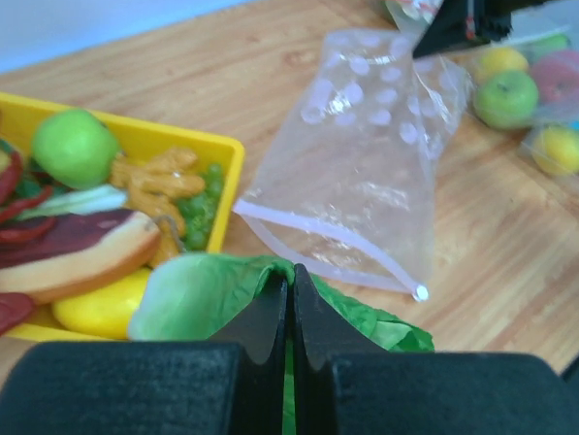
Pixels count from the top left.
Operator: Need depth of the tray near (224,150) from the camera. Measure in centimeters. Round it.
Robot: 43 cm
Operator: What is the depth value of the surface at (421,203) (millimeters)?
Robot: 474 mm
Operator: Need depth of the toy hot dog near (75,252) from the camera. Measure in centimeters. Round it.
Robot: 33 cm
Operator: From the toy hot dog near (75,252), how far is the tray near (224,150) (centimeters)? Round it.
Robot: 19 cm
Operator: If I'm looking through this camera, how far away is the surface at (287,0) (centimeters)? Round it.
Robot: 67 cm
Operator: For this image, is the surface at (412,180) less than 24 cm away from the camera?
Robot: Nope
